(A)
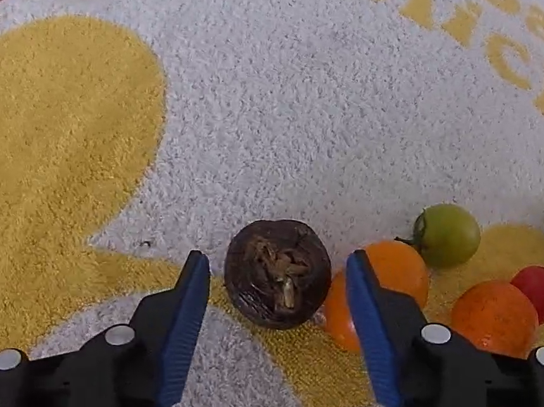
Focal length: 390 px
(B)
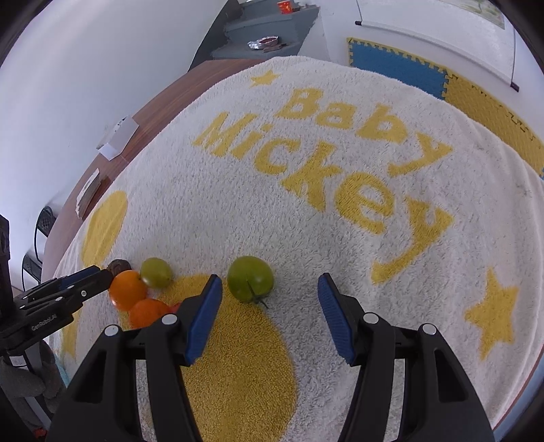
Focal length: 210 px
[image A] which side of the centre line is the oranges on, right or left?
right
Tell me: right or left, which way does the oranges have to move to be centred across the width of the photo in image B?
right
